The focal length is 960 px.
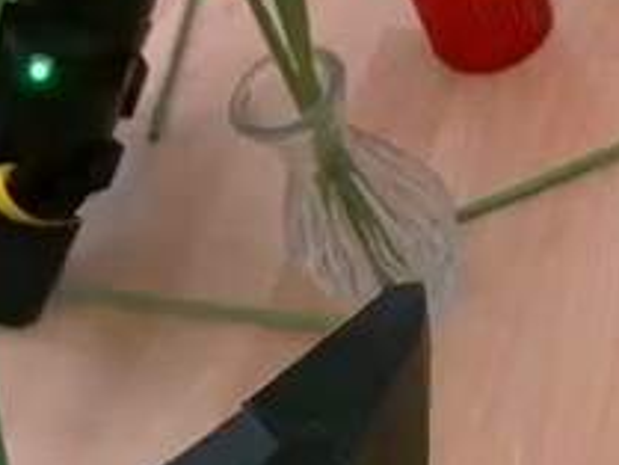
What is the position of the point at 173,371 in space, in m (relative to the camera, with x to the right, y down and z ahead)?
(-0.052, 0.054, 0.397)

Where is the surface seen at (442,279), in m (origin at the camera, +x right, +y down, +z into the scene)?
(0.049, 0.017, 0.348)

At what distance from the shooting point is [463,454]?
32.5 cm

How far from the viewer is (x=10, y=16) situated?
343mm

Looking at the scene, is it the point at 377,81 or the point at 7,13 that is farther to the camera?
the point at 377,81

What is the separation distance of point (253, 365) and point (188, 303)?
0.159 feet

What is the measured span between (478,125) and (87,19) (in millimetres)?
164

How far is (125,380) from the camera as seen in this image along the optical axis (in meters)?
0.404

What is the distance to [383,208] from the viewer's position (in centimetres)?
31.9

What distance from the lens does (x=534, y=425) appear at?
12.63 inches

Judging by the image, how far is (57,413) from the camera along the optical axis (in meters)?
0.409

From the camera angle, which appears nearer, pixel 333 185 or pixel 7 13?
pixel 333 185

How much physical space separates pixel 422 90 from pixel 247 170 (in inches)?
3.46

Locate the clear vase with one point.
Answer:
(356,205)

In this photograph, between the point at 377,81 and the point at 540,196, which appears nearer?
the point at 540,196

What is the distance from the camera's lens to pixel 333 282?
333mm

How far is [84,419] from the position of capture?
402 mm

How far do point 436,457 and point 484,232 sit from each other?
0.301ft
